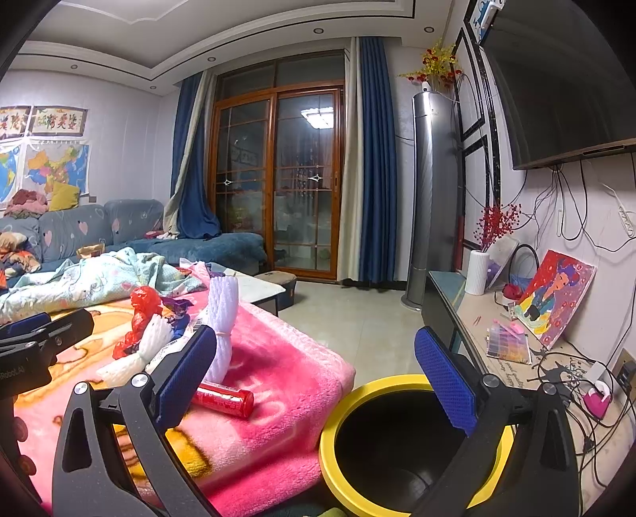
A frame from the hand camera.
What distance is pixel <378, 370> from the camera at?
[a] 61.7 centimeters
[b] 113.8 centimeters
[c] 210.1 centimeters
[b]
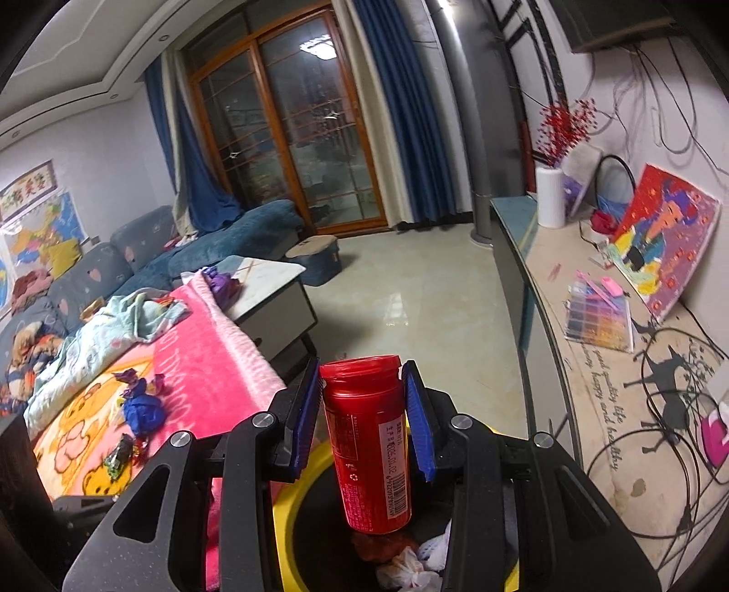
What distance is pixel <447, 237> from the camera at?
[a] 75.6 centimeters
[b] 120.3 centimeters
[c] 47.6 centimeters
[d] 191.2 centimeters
[d]
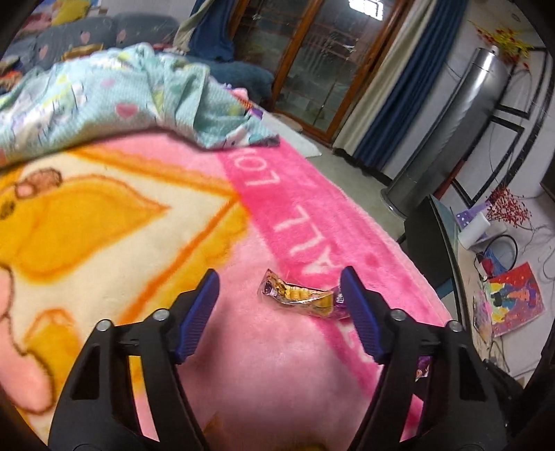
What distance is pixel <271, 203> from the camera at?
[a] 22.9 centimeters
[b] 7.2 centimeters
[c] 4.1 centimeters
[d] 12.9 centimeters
[a]
